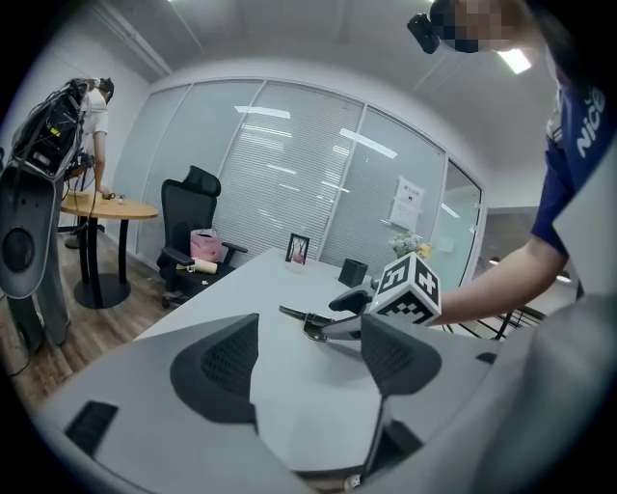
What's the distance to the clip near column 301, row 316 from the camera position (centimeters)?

30.9 centimeters.

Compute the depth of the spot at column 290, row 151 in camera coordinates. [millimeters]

1137 millimeters.

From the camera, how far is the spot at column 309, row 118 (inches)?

43.3 inches.

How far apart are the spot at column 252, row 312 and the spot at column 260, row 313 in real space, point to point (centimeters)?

1.8 centimeters.

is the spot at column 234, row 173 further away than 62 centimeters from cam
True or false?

True.

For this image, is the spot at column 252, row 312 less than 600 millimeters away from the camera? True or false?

True.

